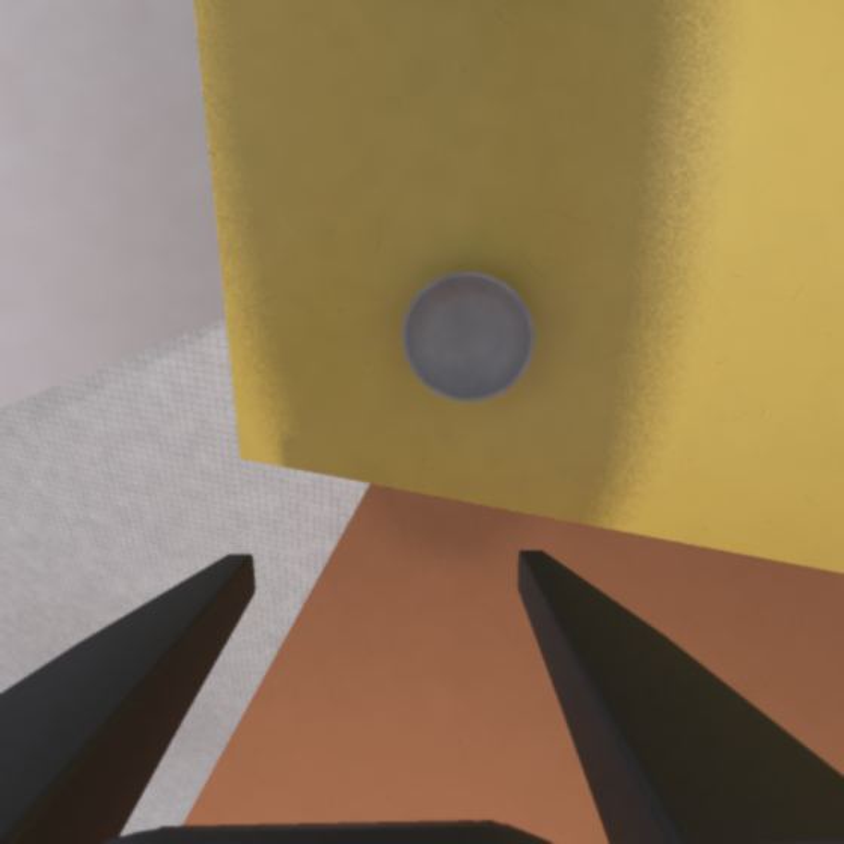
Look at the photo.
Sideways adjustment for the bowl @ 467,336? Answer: Right: 4.8 cm.
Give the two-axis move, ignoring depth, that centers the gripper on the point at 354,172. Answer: Left: 3.3 cm; up: 17.8 cm.
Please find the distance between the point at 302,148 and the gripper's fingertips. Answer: 30.4 cm.
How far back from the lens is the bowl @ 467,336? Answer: 35.4 cm.
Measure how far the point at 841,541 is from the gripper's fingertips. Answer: 40.9 cm.
